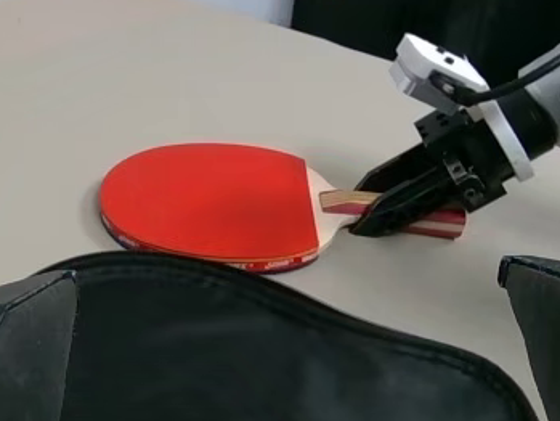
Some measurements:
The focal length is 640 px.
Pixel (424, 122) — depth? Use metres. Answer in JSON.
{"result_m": 0.414}
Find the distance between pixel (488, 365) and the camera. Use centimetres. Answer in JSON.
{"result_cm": 32.1}
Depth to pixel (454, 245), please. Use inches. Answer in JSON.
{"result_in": 16.5}
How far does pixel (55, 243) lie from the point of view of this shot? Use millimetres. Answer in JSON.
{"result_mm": 357}
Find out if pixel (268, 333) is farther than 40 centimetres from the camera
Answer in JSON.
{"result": false}
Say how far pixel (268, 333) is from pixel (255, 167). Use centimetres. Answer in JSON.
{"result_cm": 16.5}
